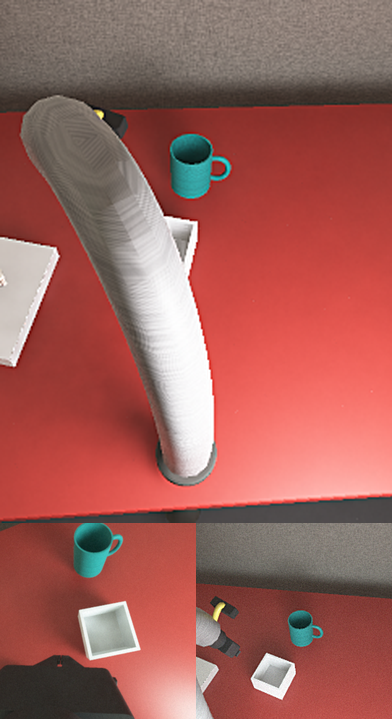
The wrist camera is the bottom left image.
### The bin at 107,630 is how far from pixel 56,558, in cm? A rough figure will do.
23 centimeters

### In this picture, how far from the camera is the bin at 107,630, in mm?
Roughly 333 millimeters.

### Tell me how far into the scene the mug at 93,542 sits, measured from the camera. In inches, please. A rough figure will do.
About 13 inches.

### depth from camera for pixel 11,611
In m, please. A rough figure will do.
Its depth is about 0.30 meters.

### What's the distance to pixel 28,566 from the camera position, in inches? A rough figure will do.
Its depth is about 13 inches.

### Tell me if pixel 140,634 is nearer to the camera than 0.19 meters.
No.

